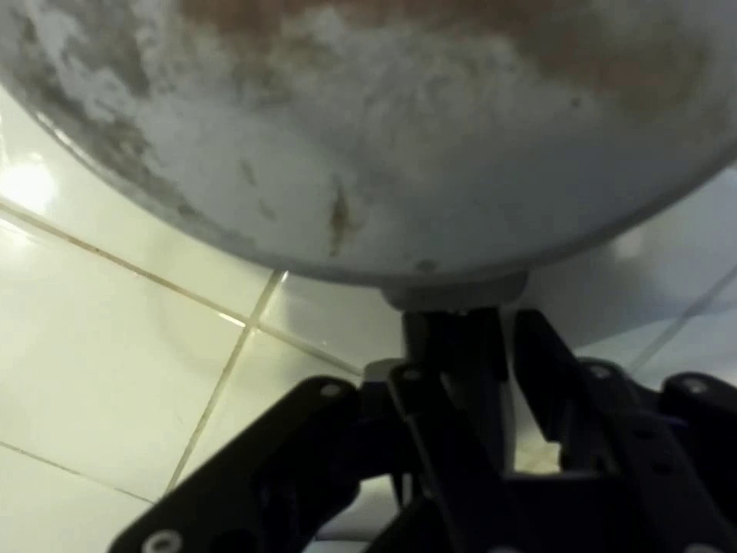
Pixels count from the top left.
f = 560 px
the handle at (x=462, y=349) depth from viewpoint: 14.9 centimetres
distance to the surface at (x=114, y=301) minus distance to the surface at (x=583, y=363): 5.5 centimetres
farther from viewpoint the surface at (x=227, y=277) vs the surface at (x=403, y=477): The surface at (x=227, y=277)
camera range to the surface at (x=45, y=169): 16.1 centimetres
